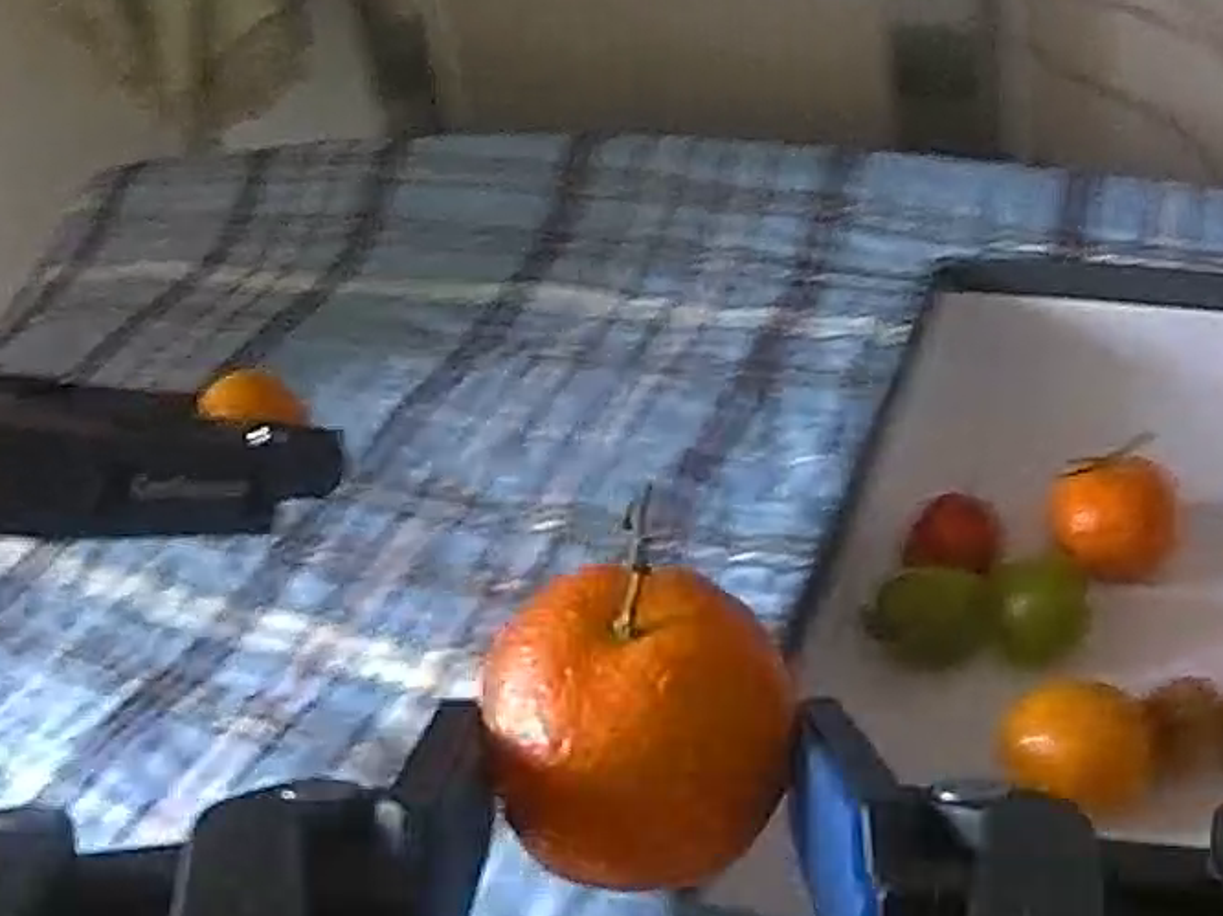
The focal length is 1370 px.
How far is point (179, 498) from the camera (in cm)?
24.3
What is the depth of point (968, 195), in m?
0.587
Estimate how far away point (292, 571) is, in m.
0.454
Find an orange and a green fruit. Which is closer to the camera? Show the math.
Orange: at (1071, 742), depth ≈ 29.8 cm
Green fruit: at (930, 617), depth ≈ 35.6 cm
Compare the depths: 29.8 < 35.6
Answer: orange
